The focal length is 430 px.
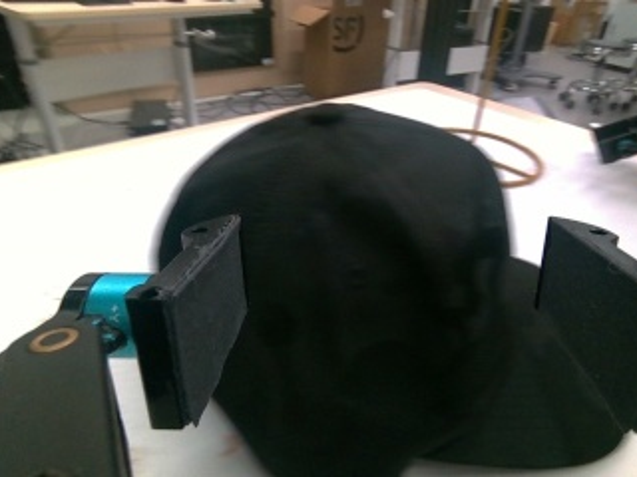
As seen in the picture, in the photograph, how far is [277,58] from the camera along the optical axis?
2814 mm

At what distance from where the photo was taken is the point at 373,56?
2699mm

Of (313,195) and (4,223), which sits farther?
(4,223)

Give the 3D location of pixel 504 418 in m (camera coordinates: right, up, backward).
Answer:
(0.091, -0.088, -0.203)

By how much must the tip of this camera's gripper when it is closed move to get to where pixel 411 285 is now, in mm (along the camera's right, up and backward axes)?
(13, -8, -33)

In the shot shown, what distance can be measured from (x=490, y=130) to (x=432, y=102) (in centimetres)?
14.7

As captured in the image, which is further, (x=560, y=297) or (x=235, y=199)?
(x=235, y=199)

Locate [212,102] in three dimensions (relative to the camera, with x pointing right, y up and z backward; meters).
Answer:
(-0.617, 0.800, -2.591)

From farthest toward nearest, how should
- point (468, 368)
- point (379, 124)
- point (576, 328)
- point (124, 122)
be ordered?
point (124, 122) > point (379, 124) > point (468, 368) > point (576, 328)

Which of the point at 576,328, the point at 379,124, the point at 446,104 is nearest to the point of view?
the point at 576,328

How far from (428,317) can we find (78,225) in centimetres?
30.5

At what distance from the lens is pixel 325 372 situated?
158 mm

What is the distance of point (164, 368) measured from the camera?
7.4 centimetres

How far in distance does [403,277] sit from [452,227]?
25 mm

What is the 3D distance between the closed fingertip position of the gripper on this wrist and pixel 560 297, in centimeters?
4.1

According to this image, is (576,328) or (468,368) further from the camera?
(468,368)

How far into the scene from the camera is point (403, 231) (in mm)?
143

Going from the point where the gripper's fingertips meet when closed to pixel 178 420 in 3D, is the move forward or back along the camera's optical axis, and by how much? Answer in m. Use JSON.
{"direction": "back", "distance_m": 0.037}

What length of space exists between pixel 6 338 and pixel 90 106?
241.1cm

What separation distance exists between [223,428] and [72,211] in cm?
25.1

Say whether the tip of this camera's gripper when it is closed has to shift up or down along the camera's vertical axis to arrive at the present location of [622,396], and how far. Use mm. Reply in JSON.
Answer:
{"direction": "down", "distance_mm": 21}

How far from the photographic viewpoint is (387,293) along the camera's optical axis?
0.487ft

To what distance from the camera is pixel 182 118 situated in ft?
7.361

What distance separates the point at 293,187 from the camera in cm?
16.0

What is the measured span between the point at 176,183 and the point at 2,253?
145 mm

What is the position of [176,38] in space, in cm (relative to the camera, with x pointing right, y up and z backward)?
(-58.1, 82.5, -182.8)

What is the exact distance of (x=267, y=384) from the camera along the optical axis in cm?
16.8
